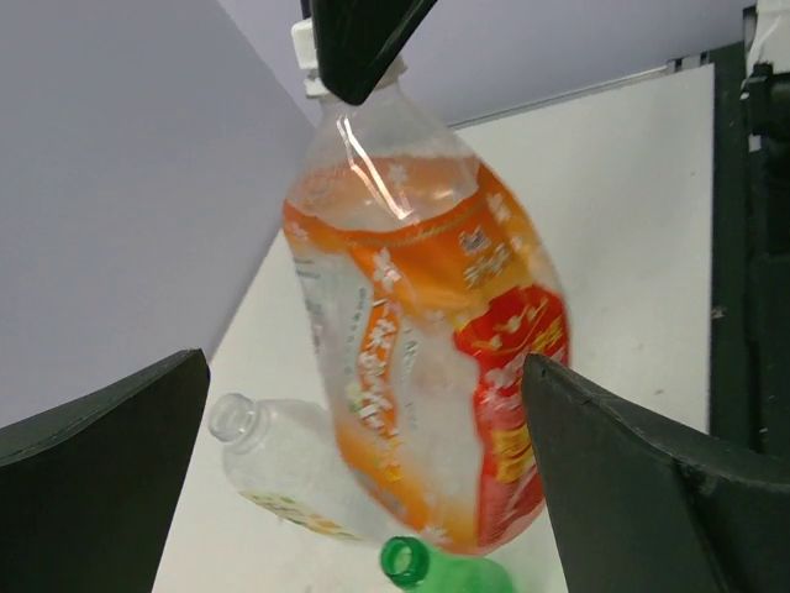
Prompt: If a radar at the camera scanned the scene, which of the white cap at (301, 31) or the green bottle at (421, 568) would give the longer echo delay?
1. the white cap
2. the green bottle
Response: 2. the green bottle

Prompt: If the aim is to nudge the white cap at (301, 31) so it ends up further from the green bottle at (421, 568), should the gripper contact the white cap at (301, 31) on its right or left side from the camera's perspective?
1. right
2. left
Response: 1. right

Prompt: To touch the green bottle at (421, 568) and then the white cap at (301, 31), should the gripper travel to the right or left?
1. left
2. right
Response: 1. left

